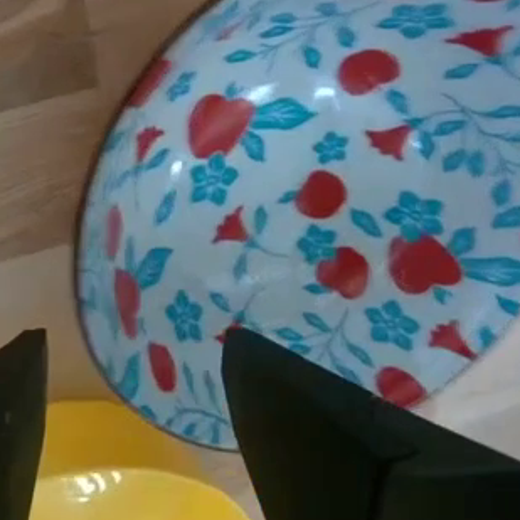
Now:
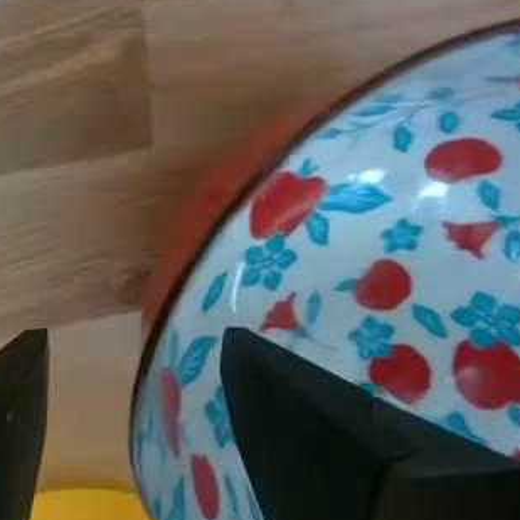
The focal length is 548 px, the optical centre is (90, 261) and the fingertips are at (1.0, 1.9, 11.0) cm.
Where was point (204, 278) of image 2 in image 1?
[154, 195]
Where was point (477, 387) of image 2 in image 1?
[408, 277]
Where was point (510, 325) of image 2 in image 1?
[431, 217]
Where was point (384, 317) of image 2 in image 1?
[325, 224]
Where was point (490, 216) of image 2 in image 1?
[402, 120]
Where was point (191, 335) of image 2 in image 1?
[146, 246]
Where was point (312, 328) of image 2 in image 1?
[260, 239]
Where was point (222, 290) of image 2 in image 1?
[173, 206]
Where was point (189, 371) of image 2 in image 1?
[147, 276]
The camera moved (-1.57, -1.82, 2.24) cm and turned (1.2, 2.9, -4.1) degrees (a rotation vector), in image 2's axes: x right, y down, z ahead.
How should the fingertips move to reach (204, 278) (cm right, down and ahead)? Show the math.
Match in image 1: (154, 195)
Lens distortion: small
Without the rotation = (154, 195) rotated by (-1.2, -2.9, 4.1) degrees = (130, 211)
Shift in x = 130 − 204 = -74 px
Pixels from centre = 130 − 90 = 40 px
Depth = (focal length × move right − pixels from centre × move ahead) ÷ shift = (548 × (-1.57) − 40 × 2.24) ÷ (-74) = (-860.36 − 89.6) ÷ (-74) = -949.96 ÷ (-74) = 12.8 cm
Right of the camera = (x − centre x) × depth ÷ focal length = (204 − 90) × 12.8 ÷ 548 = 2.7 cm
Down from the camera = (y − centre y) × depth ÷ focal length = (278 − 261) × 12.8 ÷ 548 = 0.4 cm
From the fingertips = (right, down, depth) − fingertips = (2.7, 0.4, 12.8) − (1.0, 1.9, 11.0) = (1.7, -1.5, 1.8) cm
If I closed now, would that point be between the fingertips? no
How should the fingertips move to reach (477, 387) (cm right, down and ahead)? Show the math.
Match in image 1: (408, 277)
Lens distortion: small
Without the rotation = (408, 277) rotated by (-1.2, -2.9, 4.1) degrees = (370, 309)
Shift in x = 370 − 477 = -107 px
Pixels from centre = 370 − 90 = 280 px
Depth = (focal length × move right − pixels from centre × move ahead) ÷ shift = (548 × (-1.57) − 280 × 2.24) ÷ (-107) = (-860.36 − 627.2) ÷ (-107) = -1487.56 ÷ (-107) = 13.9 cm
Right of the camera ≈ 10.0 cm
Down from the camera ≈ 3.3 cm
From the fingertips = (right, down, depth) − fingertips = (10.0, 3.3, 13.9) − (1.0, 1.9, 11.0) = (9.0, 1.4, 2.9) cm
If I closed now, would that point be between the fingertips? no
